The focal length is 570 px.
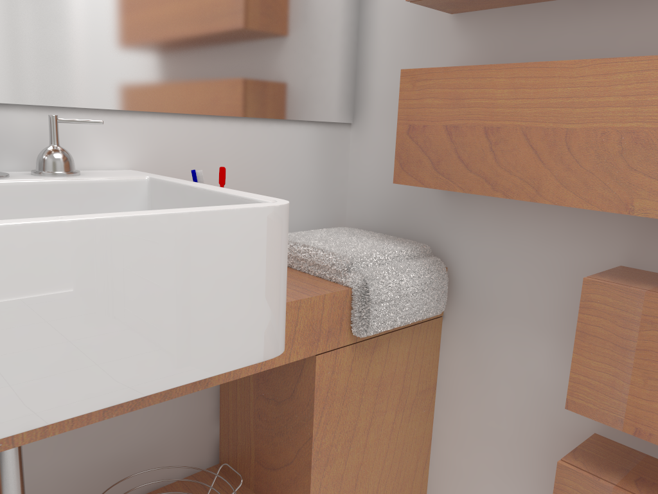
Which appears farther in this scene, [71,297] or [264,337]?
[264,337]

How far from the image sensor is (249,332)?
0.76 metres

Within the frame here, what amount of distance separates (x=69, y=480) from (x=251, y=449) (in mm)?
392

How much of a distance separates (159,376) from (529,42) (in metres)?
0.98

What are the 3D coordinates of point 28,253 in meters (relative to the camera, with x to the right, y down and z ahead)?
(-0.29, 0.01, 0.56)

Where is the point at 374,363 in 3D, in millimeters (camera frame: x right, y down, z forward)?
(100, 257, 1260)

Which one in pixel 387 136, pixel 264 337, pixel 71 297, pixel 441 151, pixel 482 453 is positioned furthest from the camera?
pixel 387 136

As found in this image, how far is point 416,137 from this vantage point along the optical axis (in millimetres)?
1210

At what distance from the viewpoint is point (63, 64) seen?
1045 millimetres

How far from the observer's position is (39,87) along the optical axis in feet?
3.36

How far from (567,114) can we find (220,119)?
2.40ft

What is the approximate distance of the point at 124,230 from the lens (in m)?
0.62

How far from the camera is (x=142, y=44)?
44.8 inches

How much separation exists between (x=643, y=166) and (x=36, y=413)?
2.95ft

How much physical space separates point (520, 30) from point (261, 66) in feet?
1.89

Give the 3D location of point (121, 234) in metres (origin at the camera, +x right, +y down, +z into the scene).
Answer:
(-0.23, -0.01, 0.62)

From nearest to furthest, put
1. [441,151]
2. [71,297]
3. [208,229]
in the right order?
[71,297] → [208,229] → [441,151]

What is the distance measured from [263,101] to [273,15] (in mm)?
198

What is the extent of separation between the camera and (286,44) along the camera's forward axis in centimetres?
137

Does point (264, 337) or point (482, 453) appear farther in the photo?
point (482, 453)

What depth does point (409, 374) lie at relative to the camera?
1359mm

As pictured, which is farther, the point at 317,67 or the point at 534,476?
the point at 317,67

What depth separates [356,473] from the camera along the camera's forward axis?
1.29m
